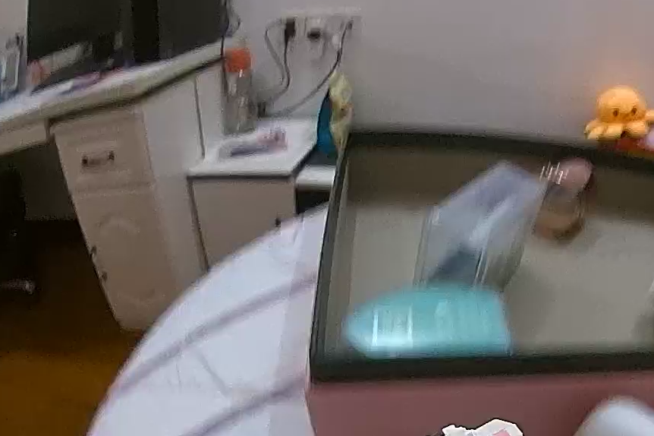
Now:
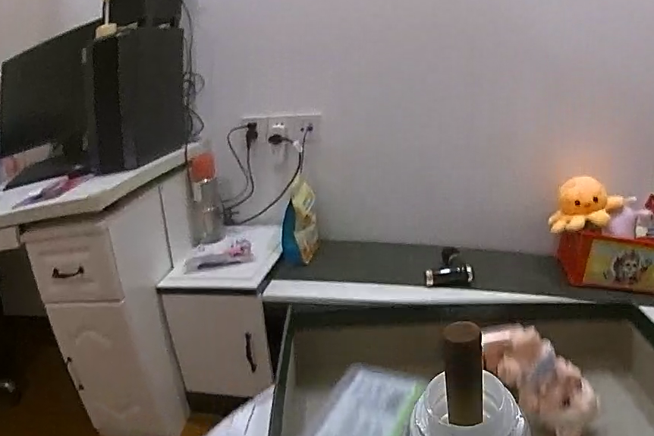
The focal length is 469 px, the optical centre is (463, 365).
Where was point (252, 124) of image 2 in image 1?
[290, 21]
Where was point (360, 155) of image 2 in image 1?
[399, 53]
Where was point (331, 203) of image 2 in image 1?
[367, 99]
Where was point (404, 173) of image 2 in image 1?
[442, 72]
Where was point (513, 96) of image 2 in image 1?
[556, 5]
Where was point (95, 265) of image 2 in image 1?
[127, 151]
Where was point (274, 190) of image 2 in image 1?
[310, 85]
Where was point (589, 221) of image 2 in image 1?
[627, 131]
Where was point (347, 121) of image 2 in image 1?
[387, 20]
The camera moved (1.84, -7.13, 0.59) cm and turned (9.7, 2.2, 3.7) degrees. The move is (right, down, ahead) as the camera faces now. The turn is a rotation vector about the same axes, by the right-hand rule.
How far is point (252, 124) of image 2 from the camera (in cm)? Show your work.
In image 1: (290, 21)
Lens distortion: too large to triangulate
Estimated depth ≈ 112.4 cm
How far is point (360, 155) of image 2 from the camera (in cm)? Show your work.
In image 1: (399, 53)
Lens distortion: too large to triangulate
Estimated depth ≈ 122.4 cm
